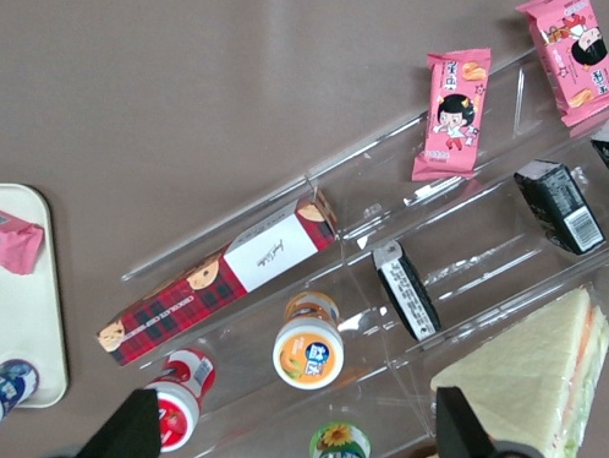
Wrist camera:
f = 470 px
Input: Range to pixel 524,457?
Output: 9.4 cm.
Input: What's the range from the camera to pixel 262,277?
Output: 41.7 cm.
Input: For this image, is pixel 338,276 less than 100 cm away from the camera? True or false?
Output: True.
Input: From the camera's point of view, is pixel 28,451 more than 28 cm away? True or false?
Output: True.
